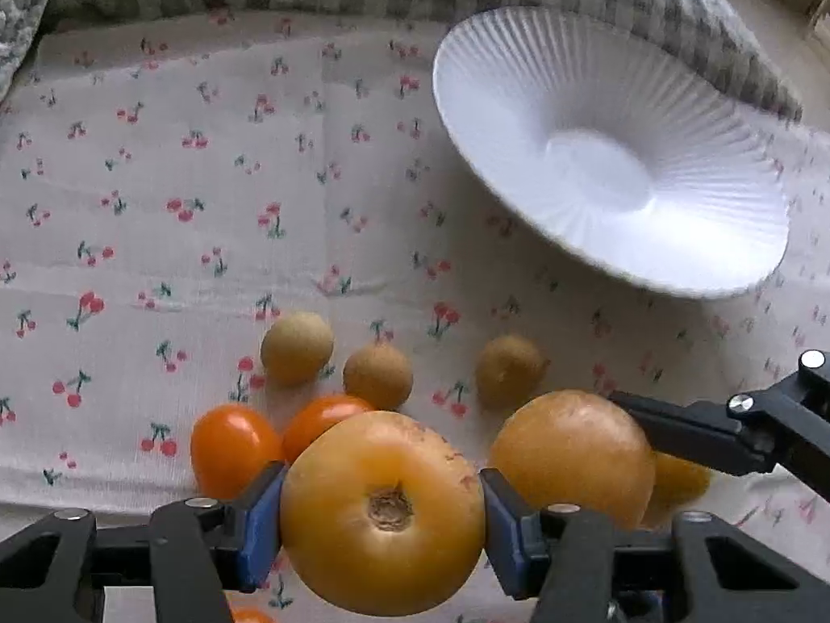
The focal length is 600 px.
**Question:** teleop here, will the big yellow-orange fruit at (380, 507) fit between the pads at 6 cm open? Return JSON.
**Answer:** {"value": true}

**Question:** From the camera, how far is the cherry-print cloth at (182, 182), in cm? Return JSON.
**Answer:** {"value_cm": 27.3}

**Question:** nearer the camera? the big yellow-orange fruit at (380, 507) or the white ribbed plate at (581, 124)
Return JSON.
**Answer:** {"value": "big yellow-orange fruit"}

